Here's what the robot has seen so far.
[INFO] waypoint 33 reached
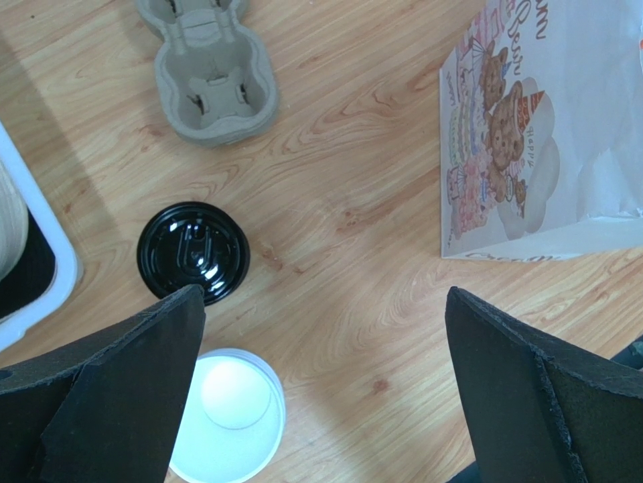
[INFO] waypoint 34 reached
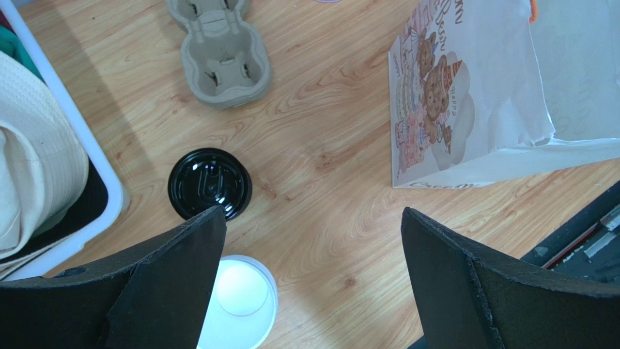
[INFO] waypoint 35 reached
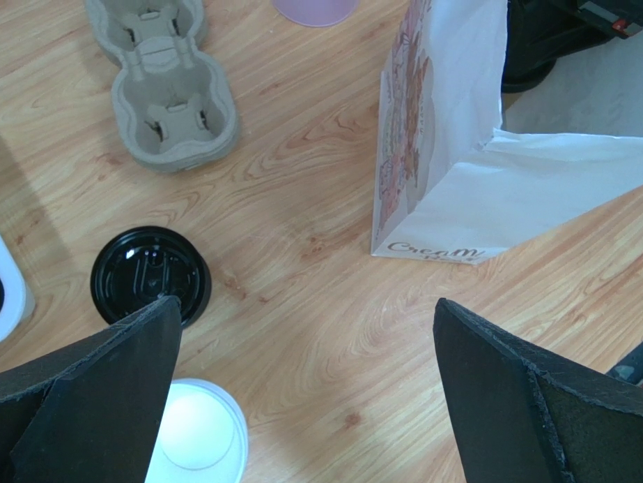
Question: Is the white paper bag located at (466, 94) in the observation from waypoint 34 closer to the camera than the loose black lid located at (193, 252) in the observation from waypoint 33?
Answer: yes

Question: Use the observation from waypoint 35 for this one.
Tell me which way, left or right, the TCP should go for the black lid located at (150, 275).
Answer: left

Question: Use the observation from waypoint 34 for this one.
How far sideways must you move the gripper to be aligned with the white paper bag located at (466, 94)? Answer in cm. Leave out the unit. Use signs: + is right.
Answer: 12.2

